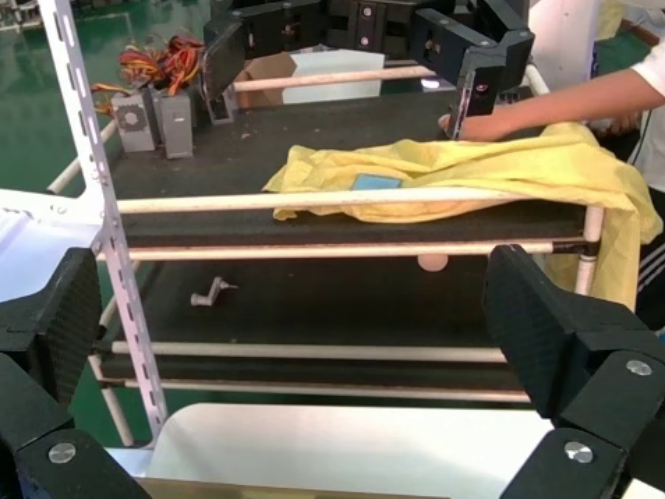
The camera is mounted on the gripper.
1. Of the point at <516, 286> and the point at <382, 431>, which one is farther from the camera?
When the point at <382, 431> and the point at <516, 286> are compared by camera distance, the farther is the point at <382, 431>.
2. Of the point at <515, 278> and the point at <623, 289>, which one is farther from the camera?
When the point at <623, 289> and the point at <515, 278> are compared by camera distance, the farther is the point at <623, 289>.
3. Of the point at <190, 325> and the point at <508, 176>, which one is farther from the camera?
When the point at <508, 176> and the point at <190, 325> are compared by camera distance, the farther is the point at <190, 325>.
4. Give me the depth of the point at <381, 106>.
Seen from the camera, the point at <381, 106> lies at a depth of 163.7 centimeters.
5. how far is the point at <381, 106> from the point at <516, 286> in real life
A string stretched from the point at <516, 286> to the point at <381, 106> would measure 154.2 centimeters.
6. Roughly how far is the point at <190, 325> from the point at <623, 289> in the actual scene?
In the real scene, the point at <190, 325> and the point at <623, 289> are separated by 94.4 centimeters, point to point.
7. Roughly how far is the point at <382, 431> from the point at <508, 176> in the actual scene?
The 3D distance between the point at <382, 431> and the point at <508, 176> comes to 55.4 centimeters.
